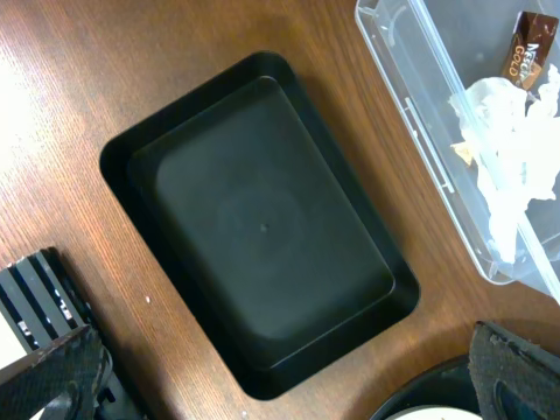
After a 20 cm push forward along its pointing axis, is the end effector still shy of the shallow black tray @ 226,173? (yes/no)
yes

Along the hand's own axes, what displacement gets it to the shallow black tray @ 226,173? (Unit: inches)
left 2.3 in, then down 2.2 in, then forward 10.6 in

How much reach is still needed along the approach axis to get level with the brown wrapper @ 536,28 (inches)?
12.8 in

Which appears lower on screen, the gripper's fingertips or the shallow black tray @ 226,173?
the gripper's fingertips

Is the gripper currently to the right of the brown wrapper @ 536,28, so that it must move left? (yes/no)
no

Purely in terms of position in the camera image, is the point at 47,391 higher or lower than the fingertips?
lower

